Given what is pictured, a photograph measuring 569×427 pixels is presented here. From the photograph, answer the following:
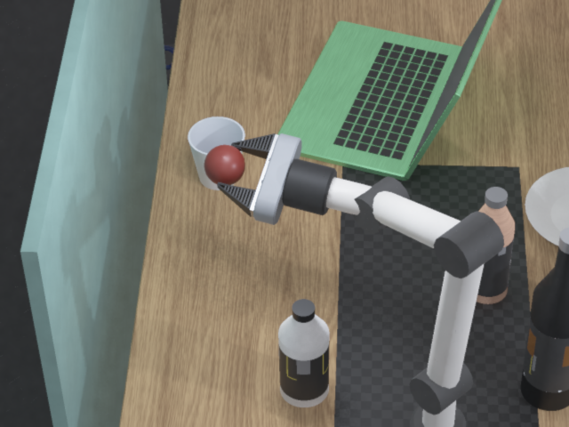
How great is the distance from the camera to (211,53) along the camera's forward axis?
277.8 centimetres

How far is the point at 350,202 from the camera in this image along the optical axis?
7.317 ft

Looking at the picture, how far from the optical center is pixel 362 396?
2.266 metres

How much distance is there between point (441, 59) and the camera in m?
2.738

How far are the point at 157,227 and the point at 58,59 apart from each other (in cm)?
151.3

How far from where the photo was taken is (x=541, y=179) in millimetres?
2528

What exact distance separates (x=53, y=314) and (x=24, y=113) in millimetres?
1762

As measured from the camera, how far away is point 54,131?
2.120 m

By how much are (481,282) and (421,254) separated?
12.9cm

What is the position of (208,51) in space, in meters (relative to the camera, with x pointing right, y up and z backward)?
(-0.127, 0.271, -2.783)

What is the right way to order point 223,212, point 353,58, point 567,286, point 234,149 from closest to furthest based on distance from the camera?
point 567,286, point 234,149, point 223,212, point 353,58

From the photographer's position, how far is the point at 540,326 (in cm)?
213.9

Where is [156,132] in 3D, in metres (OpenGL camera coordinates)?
(-0.238, 0.149, -3.091)

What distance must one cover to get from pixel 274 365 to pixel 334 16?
77.1 centimetres

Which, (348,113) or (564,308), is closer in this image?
(564,308)

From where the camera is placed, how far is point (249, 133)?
8.657ft

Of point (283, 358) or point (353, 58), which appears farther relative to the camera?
point (353, 58)
